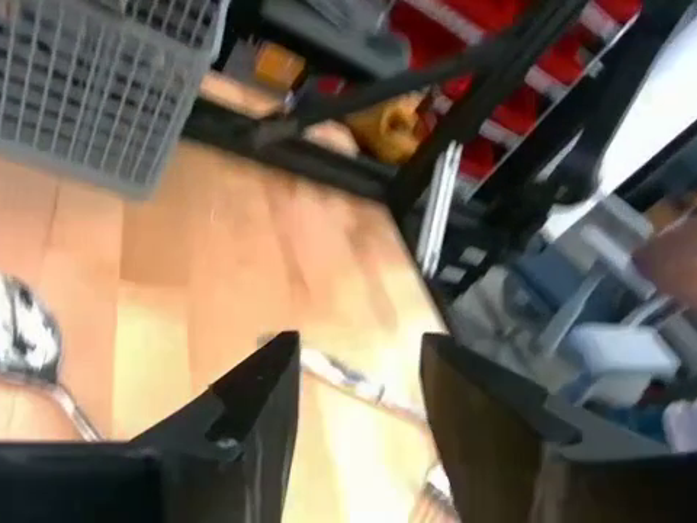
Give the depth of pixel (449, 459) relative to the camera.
0.088 m

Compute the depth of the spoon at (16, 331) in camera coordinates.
0.221 m

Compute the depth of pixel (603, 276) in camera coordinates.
1.418 m

